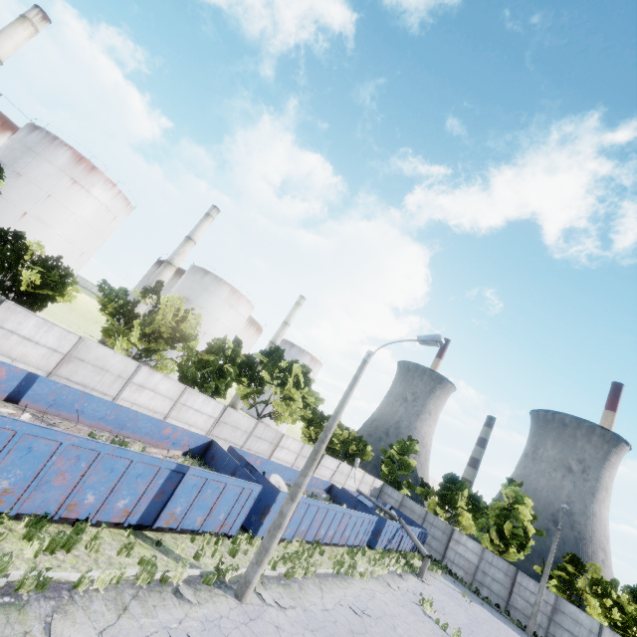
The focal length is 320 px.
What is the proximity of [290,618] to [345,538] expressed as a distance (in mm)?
10587

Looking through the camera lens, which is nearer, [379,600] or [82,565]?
[82,565]

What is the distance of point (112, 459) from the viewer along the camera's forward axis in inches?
356

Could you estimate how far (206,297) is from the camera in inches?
1989

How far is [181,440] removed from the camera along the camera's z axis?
597 inches

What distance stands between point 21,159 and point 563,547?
12433 cm

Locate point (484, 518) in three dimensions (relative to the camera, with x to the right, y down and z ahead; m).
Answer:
(19.09, 22.99, 36.69)

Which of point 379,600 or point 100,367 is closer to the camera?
point 100,367

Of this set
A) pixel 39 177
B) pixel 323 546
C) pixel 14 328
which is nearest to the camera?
pixel 14 328

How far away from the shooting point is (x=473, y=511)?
35.7m

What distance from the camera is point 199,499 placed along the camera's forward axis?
1143 cm

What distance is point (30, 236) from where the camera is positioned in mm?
33625

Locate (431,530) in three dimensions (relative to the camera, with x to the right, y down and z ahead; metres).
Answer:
(11.89, 22.37, 33.53)

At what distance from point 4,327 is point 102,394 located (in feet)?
15.2

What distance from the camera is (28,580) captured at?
21.0ft

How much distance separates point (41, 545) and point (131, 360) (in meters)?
9.20

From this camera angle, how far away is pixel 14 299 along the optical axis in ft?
52.2

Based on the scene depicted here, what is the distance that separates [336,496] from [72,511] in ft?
65.2

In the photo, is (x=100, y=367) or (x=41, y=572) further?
(x=100, y=367)

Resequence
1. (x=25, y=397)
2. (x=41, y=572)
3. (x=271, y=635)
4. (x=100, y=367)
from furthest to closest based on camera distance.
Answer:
(x=100, y=367) → (x=25, y=397) → (x=271, y=635) → (x=41, y=572)

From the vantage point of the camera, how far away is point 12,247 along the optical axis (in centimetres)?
1480

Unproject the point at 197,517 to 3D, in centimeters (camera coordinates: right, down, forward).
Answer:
(-438, 719, 1153)

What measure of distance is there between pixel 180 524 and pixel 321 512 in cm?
866
